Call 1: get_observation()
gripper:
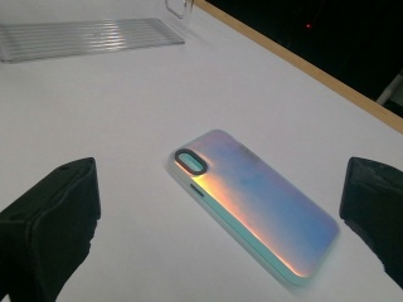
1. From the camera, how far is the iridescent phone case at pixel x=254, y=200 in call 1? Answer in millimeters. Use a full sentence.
The z-distance from the camera to the iridescent phone case at pixel x=254, y=200 in call 1 is 222 mm.
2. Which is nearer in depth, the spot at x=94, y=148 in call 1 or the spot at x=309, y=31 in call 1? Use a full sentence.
Between the spot at x=94, y=148 in call 1 and the spot at x=309, y=31 in call 1, the one closer to the camera is the spot at x=94, y=148 in call 1.
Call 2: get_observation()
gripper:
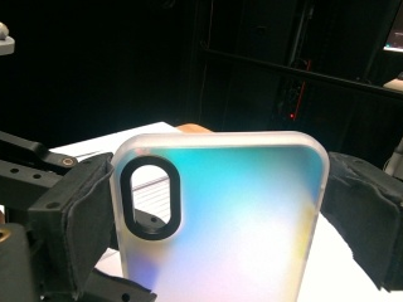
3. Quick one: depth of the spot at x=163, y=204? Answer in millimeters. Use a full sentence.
The distance from the camera to the spot at x=163, y=204 is 366 mm.
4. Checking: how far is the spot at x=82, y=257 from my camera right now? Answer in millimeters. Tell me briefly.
The spot at x=82, y=257 sits 63 mm from the camera.
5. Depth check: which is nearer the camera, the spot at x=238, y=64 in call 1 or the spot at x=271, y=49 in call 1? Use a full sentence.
In the depth comparison of the spot at x=238, y=64 in call 1 and the spot at x=271, y=49 in call 1, the closer one is the spot at x=238, y=64 in call 1.
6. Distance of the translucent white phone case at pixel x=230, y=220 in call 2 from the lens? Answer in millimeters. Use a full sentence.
Relative to the camera, the translucent white phone case at pixel x=230, y=220 in call 2 sits at a depth of 90 mm.
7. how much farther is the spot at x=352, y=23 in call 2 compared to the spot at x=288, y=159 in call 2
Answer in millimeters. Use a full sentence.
Depth-wise, the spot at x=352, y=23 in call 2 exceeds the spot at x=288, y=159 in call 2 by 1405 mm.
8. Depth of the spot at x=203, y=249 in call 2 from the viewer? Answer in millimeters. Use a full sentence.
The range from the camera to the spot at x=203, y=249 in call 2 is 93 mm.
